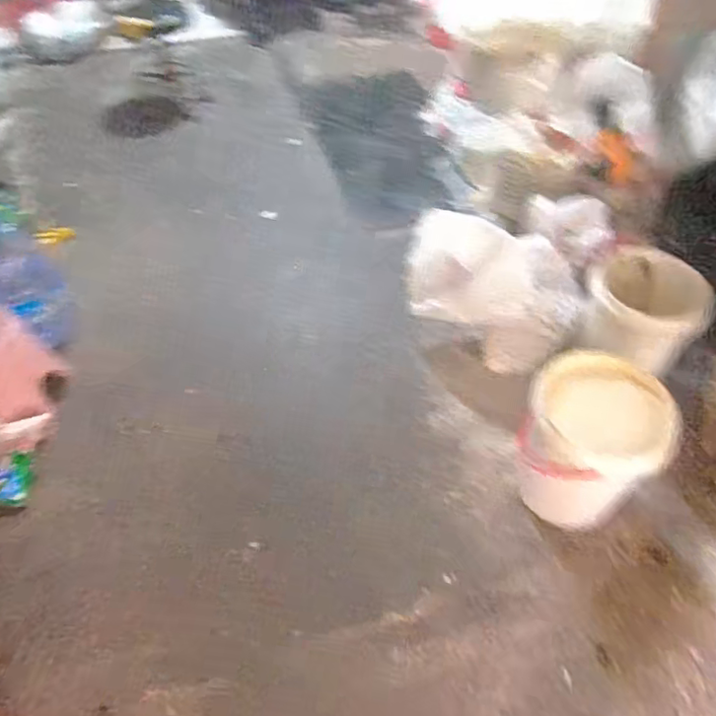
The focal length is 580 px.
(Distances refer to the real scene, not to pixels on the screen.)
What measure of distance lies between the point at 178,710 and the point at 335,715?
13.62 inches

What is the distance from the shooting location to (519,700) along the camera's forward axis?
4.023 feet

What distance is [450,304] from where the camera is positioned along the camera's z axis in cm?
180.6

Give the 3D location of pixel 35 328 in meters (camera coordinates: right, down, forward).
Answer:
(-0.928, -0.084, 1.683)

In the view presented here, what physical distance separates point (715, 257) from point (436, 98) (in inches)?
55.81

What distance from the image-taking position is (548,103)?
2025 millimetres

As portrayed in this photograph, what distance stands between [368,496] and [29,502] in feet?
2.898

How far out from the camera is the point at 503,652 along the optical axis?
4.226 feet

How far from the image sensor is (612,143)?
5.215ft

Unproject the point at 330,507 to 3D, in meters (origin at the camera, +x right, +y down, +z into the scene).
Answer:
(-0.074, 0.405, 1.583)

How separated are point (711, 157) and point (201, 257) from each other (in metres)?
2.100

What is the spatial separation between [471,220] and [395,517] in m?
0.908

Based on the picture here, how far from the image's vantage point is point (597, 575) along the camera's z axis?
4.547ft

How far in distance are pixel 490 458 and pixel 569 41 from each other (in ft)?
4.474

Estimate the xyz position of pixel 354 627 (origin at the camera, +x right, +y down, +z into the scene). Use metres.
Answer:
(-0.008, 0.618, 1.337)

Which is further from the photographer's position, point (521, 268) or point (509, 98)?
point (509, 98)

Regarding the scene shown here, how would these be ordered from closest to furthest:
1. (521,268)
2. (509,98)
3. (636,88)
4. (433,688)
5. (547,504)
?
(433,688) → (547,504) → (521,268) → (636,88) → (509,98)

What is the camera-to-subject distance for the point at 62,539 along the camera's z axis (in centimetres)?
148.5

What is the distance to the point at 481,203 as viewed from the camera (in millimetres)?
2219

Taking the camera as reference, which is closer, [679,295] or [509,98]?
[679,295]

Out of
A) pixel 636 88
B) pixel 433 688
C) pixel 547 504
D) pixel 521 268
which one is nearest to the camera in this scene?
pixel 433 688

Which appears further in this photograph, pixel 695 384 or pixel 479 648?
pixel 695 384

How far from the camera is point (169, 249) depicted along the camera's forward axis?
2762mm
